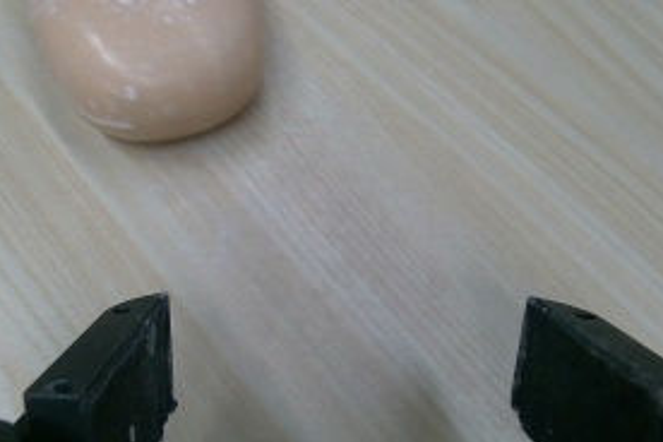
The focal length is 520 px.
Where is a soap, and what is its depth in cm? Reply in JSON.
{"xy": [150, 61], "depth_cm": 11.8}
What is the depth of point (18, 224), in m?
0.130
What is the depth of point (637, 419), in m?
0.067
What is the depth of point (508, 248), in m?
0.138
